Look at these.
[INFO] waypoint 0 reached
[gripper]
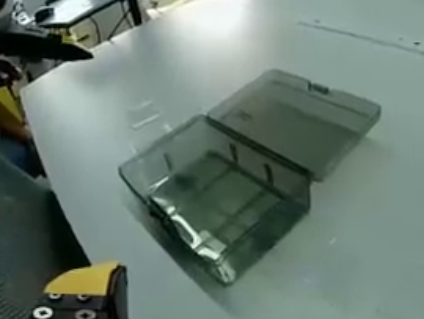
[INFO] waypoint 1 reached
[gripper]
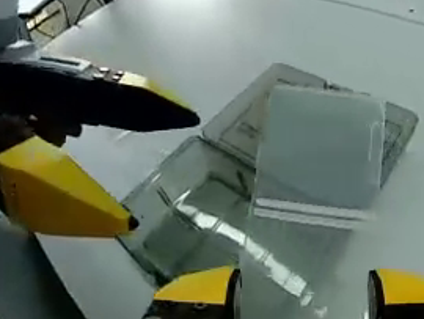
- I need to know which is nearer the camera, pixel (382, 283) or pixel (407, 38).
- pixel (382, 283)
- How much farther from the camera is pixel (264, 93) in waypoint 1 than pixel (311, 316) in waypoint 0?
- 10.7 cm
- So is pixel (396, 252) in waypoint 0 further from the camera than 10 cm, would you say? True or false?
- true
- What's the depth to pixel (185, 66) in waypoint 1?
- 46.6 cm
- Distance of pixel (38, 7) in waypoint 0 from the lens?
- 218.3 cm
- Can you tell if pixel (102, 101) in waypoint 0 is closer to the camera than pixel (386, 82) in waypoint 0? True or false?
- false
